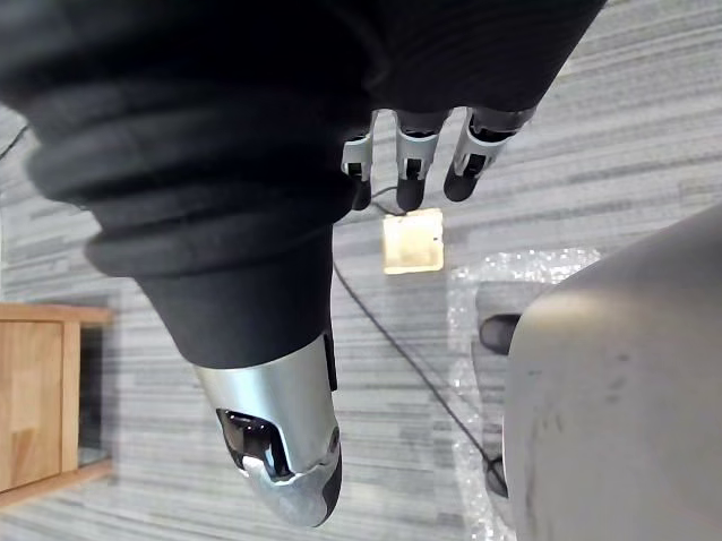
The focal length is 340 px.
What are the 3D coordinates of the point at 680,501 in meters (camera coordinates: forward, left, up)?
(0.098, -0.094, -0.068)

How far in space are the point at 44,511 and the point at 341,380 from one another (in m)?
1.001

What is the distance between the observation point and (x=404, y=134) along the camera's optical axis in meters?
0.146

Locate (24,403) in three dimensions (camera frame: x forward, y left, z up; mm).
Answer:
(715, 741, -293)

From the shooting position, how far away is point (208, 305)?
0.063m

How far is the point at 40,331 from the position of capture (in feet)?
2.519

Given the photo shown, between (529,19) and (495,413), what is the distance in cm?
59.9

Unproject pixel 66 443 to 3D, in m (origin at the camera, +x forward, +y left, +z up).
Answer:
(0.780, 0.706, -0.413)

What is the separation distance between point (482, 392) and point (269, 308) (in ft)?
1.914

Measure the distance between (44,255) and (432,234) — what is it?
1231 millimetres

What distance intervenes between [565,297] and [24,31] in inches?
7.49

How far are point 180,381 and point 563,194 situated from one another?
2.842ft

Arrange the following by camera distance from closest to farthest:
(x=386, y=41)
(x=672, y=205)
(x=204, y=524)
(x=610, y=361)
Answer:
(x=386, y=41), (x=610, y=361), (x=672, y=205), (x=204, y=524)

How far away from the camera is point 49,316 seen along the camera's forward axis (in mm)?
791

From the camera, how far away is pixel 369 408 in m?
0.629

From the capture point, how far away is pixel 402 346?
62.4 centimetres

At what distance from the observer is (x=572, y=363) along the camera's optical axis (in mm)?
142

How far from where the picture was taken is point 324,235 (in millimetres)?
69

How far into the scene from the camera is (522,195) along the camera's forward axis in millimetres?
571

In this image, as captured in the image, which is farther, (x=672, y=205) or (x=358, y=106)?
(x=672, y=205)

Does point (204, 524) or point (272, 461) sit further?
point (204, 524)

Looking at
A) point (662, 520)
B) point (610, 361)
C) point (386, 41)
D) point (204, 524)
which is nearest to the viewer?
point (386, 41)

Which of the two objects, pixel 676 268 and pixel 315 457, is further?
pixel 676 268
